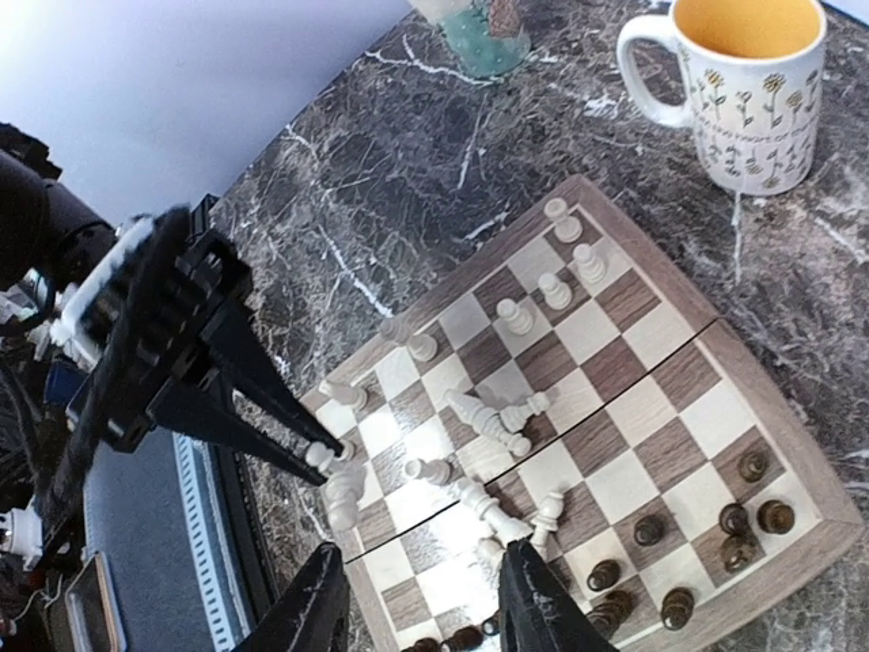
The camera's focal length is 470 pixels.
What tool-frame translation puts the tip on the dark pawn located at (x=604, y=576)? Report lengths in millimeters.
87 to the right / 102 down / 58 forward
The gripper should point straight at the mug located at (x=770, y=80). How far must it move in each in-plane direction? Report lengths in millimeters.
165 to the right / 125 up
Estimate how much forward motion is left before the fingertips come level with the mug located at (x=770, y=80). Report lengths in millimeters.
131
